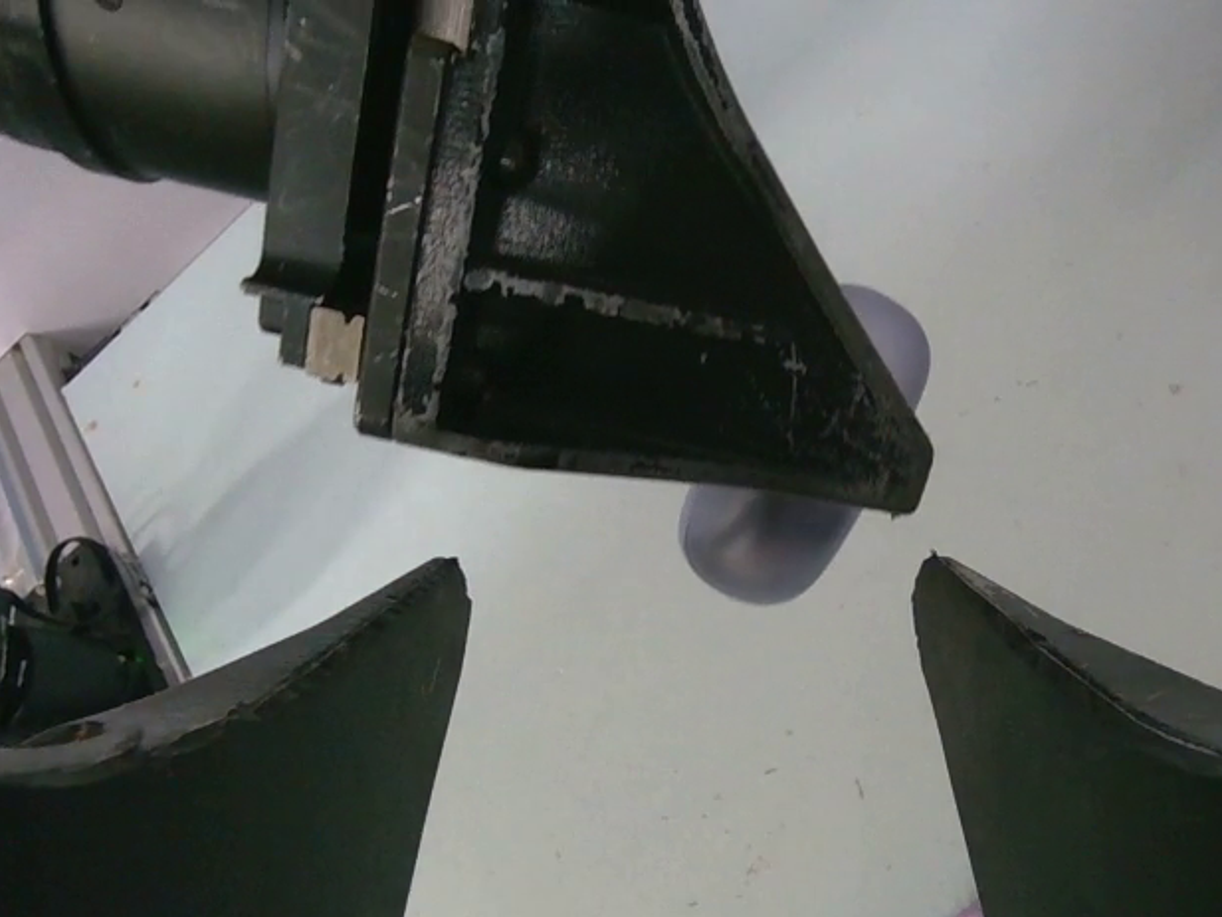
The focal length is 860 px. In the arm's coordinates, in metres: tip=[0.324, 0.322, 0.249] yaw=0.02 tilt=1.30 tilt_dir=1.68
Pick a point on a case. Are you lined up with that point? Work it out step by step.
Case: at (763, 549)
Spot straight below the gripper: (868, 728)
Offset right in the picture ~ 0.013 m (measured parallel to the ground, though from here the point appears left of the landing spot)
Offset up in the picture ~ 0.003 m
Picture right, in the arm's axes = (cos(yaw), sin(yaw)) = (cos(0.02), sin(0.02)) = (1.000, 0.020)
Picture up, in the arm's axes = (-sin(yaw), cos(yaw)) = (-0.020, 1.000)
Move = offset right * picture right + offset up * picture up = 0.013 * (1.000, 0.020) + 0.003 * (-0.020, 1.000) = (0.013, 0.003) m
Goal = tip + move = (0.324, 0.322) + (0.013, 0.003) = (0.337, 0.325) m
Distance to move = sqrt(0.013**2 + 0.003**2) = 0.013 m
Lined up (within 0.02 m)? 0.013 < 0.02, so yes
